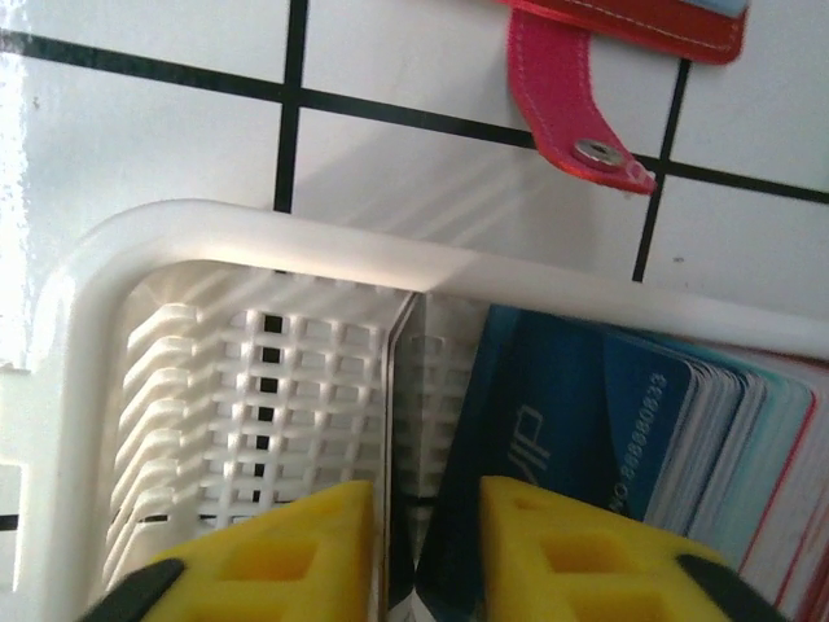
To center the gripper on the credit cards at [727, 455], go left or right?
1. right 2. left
1
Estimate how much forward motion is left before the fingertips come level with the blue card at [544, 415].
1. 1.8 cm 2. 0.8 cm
1
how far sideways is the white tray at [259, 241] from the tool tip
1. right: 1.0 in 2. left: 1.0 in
2
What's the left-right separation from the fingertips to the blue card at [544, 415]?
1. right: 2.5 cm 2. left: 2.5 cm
1
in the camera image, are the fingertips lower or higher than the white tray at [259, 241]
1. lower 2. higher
1
